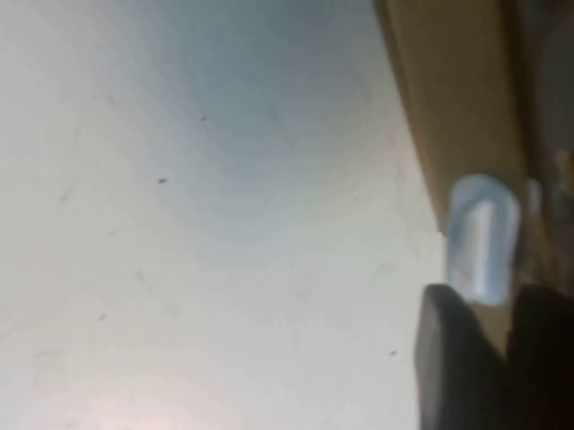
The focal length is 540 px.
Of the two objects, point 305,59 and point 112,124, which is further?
point 305,59

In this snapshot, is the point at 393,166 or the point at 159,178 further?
the point at 393,166

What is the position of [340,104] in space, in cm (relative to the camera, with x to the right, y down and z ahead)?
(3.5, -6.9, 31.8)

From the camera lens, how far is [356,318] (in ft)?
1.104

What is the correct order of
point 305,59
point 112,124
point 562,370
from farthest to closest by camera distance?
point 305,59 → point 112,124 → point 562,370

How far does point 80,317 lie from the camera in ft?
0.764

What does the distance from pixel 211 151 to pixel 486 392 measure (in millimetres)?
211

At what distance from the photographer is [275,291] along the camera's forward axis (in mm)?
297

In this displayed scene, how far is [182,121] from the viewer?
0.841ft

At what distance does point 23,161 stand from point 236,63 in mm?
112

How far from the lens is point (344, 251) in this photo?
0.327 metres

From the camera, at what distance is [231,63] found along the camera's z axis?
0.890 feet

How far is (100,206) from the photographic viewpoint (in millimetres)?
235

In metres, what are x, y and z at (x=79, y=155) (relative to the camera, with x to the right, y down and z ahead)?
(-0.084, -0.028, 0.229)

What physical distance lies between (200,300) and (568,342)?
19.1cm

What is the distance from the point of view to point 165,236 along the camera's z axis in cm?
25.5

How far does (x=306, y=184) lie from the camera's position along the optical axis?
0.305 m

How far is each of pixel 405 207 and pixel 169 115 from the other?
177 millimetres

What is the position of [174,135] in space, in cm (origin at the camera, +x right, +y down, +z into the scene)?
(-4.9, -4.0, 25.4)

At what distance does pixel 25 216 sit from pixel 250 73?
0.129 m

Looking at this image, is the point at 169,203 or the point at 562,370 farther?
the point at 169,203

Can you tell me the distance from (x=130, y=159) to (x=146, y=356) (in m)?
0.091

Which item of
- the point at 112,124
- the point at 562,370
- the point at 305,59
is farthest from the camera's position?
the point at 305,59
